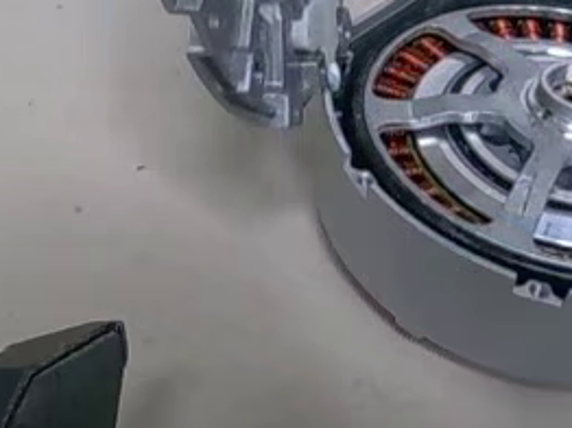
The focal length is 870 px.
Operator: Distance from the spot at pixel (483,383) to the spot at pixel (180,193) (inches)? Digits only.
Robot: 2.3
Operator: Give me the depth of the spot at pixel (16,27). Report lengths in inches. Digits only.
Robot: 6.8
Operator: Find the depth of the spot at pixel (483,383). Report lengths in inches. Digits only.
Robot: 5.1
